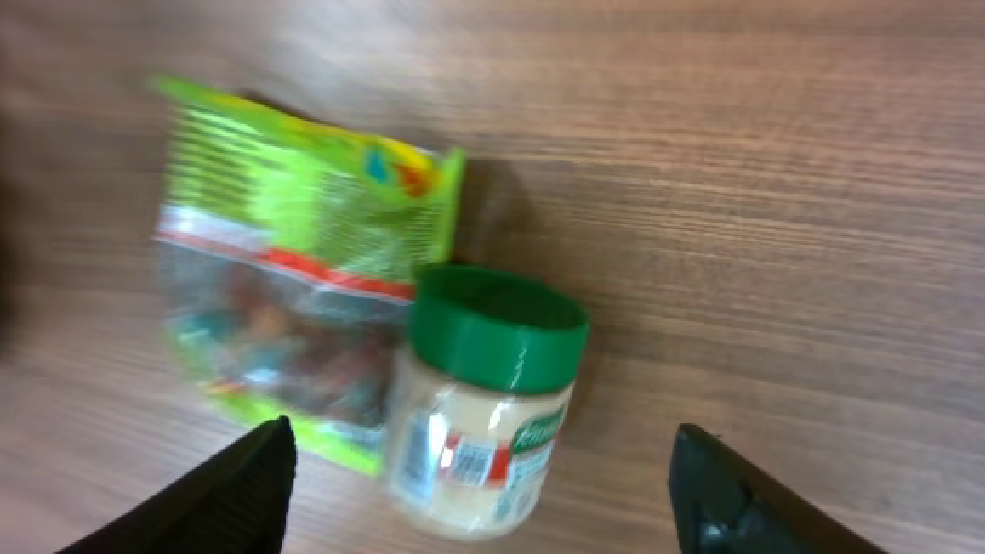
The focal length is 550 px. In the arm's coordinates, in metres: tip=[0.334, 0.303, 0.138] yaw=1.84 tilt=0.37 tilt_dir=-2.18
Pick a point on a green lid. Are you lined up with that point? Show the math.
Green lid: pixel (499, 327)
Where the gripper would land: (554, 305)
Gap right in the image: about -0.015 m
Gap up in the image: about -0.002 m
Image right, in the arm's axes = (cos(yaw), sin(yaw)) = (cos(1.84), sin(1.84)) = (-0.266, 0.964)
Image up, in the arm's axes = (-sin(yaw), cos(yaw)) = (-0.964, -0.266)
Move = gap right * image right + gap up * image up = -0.015 * (-0.266, 0.964) + (-0.002) * (-0.964, -0.266) = (0.006, -0.014) m
Goal = tip + move = (0.334, 0.303) + (0.006, -0.014) = (0.340, 0.289) m
Distance to move = sqrt(0.006^2 + (-0.014)^2) = 0.015 m
Lined up (within 0.02 m)? 0.015 < 0.02, so yes
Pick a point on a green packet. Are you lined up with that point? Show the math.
Green packet: pixel (307, 220)
Where the gripper would land: (554, 305)
Gap right in the image: about -0.108 m
Gap up in the image: about 0.026 m
Image right, in the arm's axes = (cos(yaw), sin(yaw)) = (cos(1.84), sin(1.84)) = (-0.266, 0.964)
Image up, in the arm's axes = (-sin(yaw), cos(yaw)) = (-0.964, -0.266)
Move = gap right * image right + gap up * image up = -0.108 * (-0.266, 0.964) + 0.026 * (-0.964, -0.266) = (0.004, -0.111) m
Goal = tip + move = (0.334, 0.303) + (0.004, -0.111) = (0.338, 0.192) m
Distance to move = sqrt(0.004^2 + (-0.111)^2) = 0.111 m
Lined up (within 0.02 m)? 0.111 >= 0.02, so no
